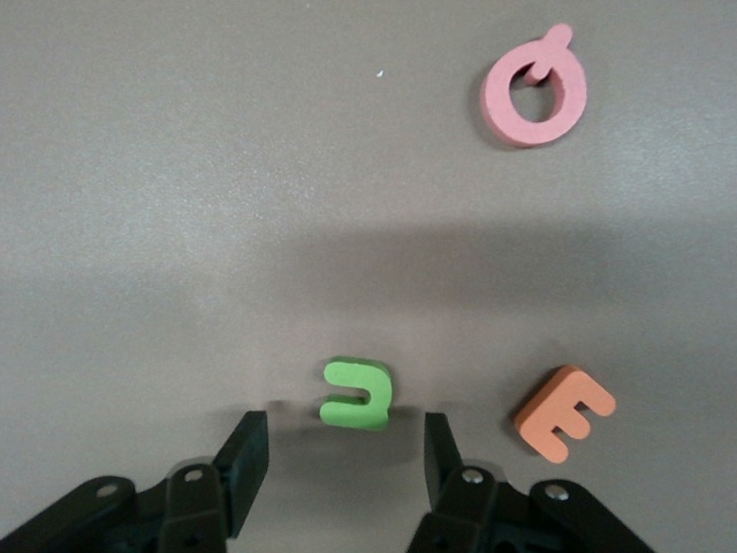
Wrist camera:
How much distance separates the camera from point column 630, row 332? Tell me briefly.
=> Approximately 160mm.
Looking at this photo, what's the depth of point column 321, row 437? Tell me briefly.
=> Around 166mm.
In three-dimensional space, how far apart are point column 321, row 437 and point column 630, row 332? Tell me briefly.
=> Roughly 119mm.
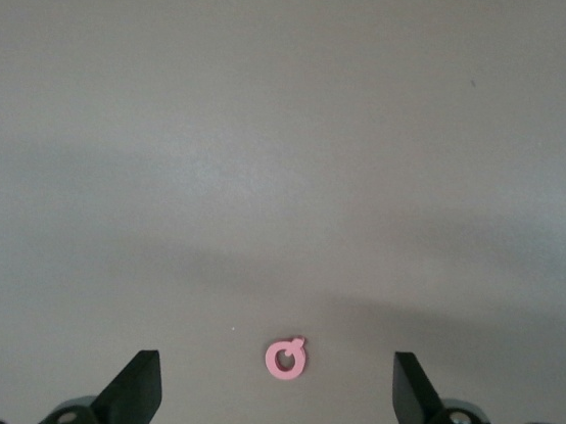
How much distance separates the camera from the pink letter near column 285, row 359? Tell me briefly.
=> Approximately 331mm.
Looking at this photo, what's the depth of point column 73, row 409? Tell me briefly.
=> Around 108mm.
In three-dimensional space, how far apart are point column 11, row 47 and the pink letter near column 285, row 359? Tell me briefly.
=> Roughly 377mm.
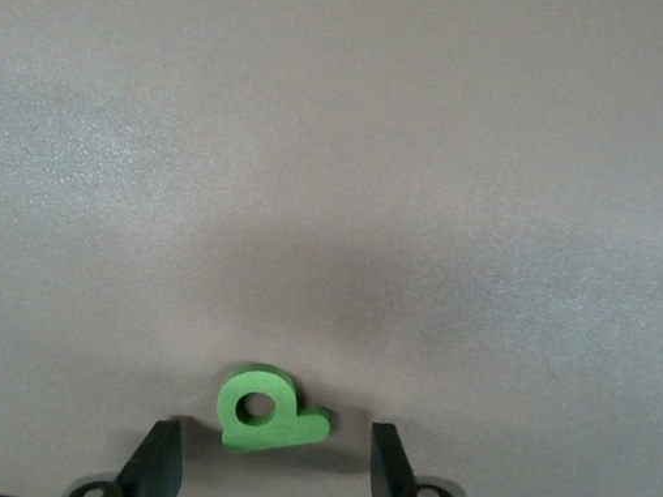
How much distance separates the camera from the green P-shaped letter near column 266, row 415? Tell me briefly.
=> Approximately 155mm.
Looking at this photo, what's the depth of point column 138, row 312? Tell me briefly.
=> Around 151mm.
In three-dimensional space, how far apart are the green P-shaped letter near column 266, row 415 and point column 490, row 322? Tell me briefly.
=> Roughly 76mm.
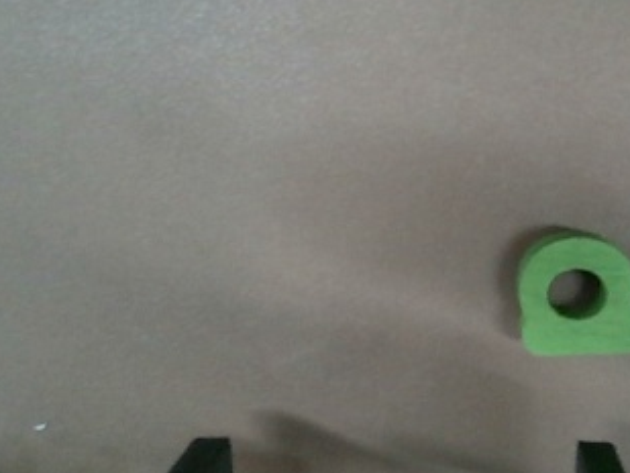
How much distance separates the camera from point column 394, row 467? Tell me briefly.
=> Approximately 176mm.
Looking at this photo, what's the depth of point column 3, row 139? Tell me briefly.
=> Around 180mm.
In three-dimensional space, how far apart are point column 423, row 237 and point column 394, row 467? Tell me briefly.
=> Roughly 52mm.
